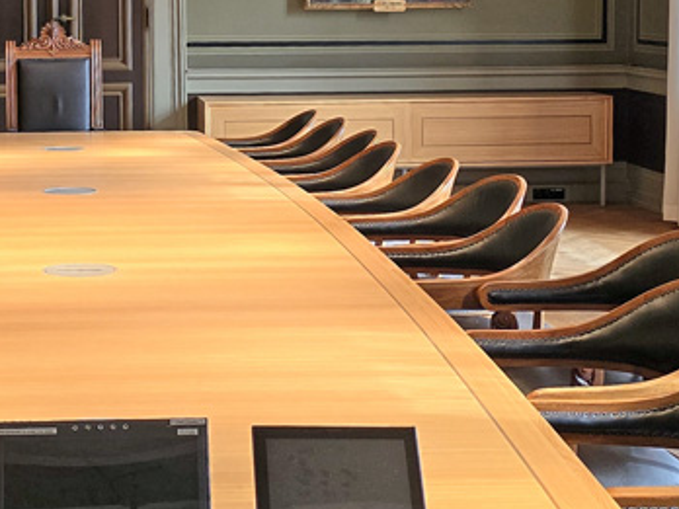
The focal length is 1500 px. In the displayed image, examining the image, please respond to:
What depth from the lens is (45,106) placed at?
6.60 metres

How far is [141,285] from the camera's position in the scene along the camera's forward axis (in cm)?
305

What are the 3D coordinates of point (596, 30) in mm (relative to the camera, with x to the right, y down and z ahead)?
(1528, -1365, 9299)

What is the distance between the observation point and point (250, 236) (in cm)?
367

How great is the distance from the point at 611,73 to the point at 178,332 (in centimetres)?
702

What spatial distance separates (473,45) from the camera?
9.15m

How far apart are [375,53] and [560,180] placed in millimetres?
1369

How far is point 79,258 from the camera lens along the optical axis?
131 inches

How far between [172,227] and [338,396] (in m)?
1.56

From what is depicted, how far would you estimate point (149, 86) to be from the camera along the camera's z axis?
8831 millimetres

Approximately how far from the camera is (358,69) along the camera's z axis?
902cm

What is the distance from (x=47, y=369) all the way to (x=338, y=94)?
22.2 ft

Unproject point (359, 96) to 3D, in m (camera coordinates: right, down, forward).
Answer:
(0.12, -0.95, 9.05)

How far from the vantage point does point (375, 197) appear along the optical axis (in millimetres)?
4844

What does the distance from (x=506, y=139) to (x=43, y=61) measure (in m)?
3.46

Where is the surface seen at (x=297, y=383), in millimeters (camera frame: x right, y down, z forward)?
(-69, 198, 2367)

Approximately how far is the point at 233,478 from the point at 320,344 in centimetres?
73

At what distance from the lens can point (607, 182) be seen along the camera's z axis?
9.39m
